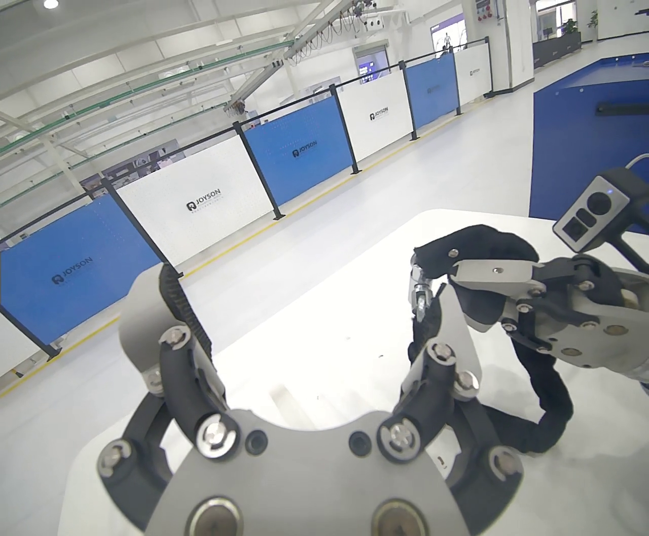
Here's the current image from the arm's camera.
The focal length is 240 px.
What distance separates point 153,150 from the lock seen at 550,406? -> 607 cm
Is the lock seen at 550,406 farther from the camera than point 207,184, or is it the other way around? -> point 207,184
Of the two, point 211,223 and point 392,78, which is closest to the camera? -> point 211,223
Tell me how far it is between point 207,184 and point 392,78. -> 317 cm
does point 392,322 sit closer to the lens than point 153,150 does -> yes
